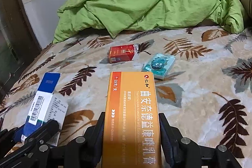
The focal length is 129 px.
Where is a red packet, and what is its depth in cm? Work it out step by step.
Position in the image: (123, 53)
Edge pixels: (108, 55), (138, 52)
Apparent size = √((138 − 108)² + (55 − 52)²) = 30 px
Physical size ≈ 8.9 cm
Depth = focal length × physical size / apparent size = 129 × 8.9 / 30 = 38.3 cm
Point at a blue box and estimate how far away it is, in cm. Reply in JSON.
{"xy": [46, 104], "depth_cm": 13.5}
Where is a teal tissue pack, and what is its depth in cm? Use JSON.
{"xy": [158, 63], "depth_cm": 29.4}
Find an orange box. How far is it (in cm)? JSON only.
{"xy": [133, 123], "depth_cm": 9.6}
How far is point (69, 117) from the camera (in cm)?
24.0
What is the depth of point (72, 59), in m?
0.447
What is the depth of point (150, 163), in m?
0.079
